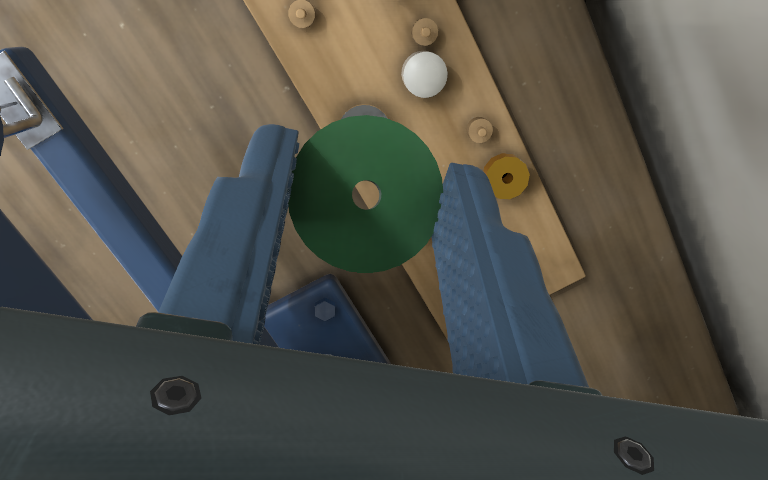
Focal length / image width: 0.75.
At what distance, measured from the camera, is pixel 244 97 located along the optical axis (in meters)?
0.334

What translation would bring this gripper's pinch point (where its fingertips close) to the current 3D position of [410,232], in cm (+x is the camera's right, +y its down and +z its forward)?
(1.1, 1.4, -0.2)

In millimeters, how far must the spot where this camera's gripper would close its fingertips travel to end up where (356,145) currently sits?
10

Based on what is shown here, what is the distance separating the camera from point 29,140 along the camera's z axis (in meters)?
0.240

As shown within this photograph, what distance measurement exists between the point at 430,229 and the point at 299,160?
3.8 centimetres

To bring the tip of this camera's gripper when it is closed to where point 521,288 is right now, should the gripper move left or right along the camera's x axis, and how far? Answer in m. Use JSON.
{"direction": "right", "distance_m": 0.030}

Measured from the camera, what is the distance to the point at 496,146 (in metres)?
0.344

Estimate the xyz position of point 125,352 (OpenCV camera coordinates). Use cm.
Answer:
(-2.7, 1.2, 6.0)

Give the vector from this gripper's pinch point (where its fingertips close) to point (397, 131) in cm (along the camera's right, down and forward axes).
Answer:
(0.8, -1.2, -0.4)

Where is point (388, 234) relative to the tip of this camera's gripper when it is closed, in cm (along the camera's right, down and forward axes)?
(0.5, 1.5, -0.3)

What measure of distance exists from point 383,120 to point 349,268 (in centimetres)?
3.8

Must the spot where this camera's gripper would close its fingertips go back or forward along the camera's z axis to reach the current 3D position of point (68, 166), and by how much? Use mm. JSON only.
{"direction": "forward", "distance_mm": 94}

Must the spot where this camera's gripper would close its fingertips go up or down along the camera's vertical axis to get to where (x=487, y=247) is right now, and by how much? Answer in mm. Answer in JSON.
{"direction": "down", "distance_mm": 18}

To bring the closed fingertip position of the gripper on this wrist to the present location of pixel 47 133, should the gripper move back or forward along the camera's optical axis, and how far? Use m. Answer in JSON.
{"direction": "forward", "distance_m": 0.087}

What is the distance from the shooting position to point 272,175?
0.399ft

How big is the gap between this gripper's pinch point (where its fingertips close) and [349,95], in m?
0.190

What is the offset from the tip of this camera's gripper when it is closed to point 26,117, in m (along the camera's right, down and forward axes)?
(-0.141, -0.034, 0.085)

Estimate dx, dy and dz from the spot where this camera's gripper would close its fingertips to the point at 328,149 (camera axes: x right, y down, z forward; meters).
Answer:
(-0.010, -0.007, -0.007)

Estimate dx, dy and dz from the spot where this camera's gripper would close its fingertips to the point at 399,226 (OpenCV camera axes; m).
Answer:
(0.008, 0.012, -0.003)

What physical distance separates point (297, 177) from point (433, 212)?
1.41 inches
